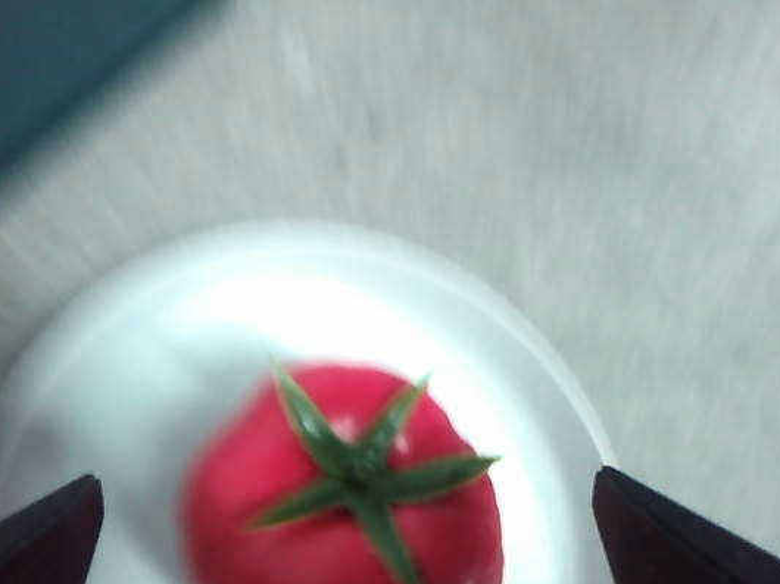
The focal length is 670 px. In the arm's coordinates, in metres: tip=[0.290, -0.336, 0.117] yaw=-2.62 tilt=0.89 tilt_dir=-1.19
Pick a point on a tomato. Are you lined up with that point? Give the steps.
Tomato: pixel (346, 556)
Spot straight below the gripper: (333, 527)
Gap right in the image ≈ 0.002 m
Gap up in the image ≈ -0.006 m
Image right, in the arm's axes = (cos(yaw), sin(yaw)) = (cos(-2.62), sin(-2.62)) = (-0.867, -0.498)
Image up, in the arm's axes = (-sin(yaw), cos(yaw)) = (0.498, -0.867)
Move = gap right × image right + gap up × image up = 0.002 × (-0.867, -0.498) + (-0.006) × (0.498, -0.867) = (-0.005, 0.004) m
Goal = tip + move = (0.290, -0.336) + (-0.005, 0.004) = (0.285, -0.332) m
Length of the move = √((-0.005)² + 0.004²) = 0.006 m
Lined up (within 0.02 m)? 0.006 < 0.02, so yes
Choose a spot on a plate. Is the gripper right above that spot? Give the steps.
Plate: pixel (150, 356)
Spot straight below the gripper: (333, 527)
Gap right in the image ≈ -0.053 m
Gap up in the image ≈ 0.063 m
Image right, in the arm's axes = (cos(yaw), sin(yaw)) = (cos(-2.62), sin(-2.62)) = (-0.867, -0.498)
Image up, in the arm's axes = (-sin(yaw), cos(yaw)) = (0.498, -0.867)
Move = gap right × image right + gap up × image up = -0.053 × (-0.867, -0.498) + 0.063 × (0.498, -0.867) = (0.077, -0.028) m
Goal = tip + move = (0.290, -0.336) + (0.077, -0.028) = (0.367, -0.364) m
Length of the move = √(0.077² + (-0.028)²) = 0.082 m
Lined up (within 0.02 m)? 0.082 ≥ 0.02, so no
